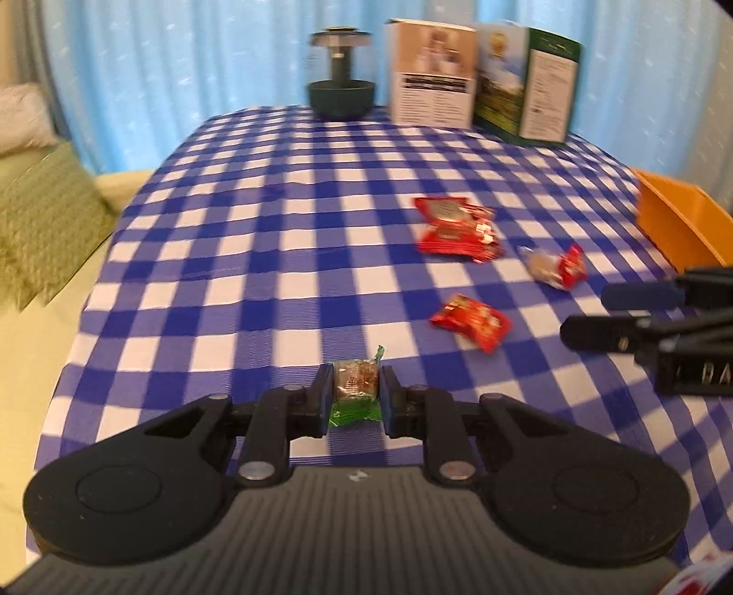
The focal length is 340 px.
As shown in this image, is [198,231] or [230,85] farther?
[230,85]

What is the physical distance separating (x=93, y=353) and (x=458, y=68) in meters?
0.589

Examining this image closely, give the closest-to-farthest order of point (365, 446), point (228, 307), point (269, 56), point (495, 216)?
point (365, 446) < point (228, 307) < point (495, 216) < point (269, 56)

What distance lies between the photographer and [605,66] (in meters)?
0.561

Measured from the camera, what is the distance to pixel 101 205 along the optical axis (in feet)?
2.718

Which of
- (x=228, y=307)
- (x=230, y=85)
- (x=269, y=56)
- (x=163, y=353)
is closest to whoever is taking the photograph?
(x=163, y=353)

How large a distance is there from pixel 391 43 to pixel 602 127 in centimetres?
66.9

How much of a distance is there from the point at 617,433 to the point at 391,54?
1.847ft

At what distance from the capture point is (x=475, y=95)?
523 mm

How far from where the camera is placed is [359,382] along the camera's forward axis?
0.138 meters

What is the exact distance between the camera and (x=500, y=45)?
1.324 feet

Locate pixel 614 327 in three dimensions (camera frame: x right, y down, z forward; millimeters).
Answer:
(119, 17, 125)

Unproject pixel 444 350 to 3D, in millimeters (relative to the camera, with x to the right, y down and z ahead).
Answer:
(52, 37, 199)

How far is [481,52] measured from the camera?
45.9cm

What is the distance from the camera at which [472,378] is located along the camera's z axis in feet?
0.604

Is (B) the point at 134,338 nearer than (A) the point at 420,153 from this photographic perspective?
Yes

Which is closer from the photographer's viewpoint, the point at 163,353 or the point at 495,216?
the point at 163,353

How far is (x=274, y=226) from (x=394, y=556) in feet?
0.910

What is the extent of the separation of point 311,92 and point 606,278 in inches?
19.90

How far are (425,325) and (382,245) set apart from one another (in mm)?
86

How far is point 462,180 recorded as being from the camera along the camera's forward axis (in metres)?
0.358

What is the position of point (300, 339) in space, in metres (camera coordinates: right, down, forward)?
(-0.034, 0.030, 0.203)

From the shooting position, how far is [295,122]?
1.704 ft
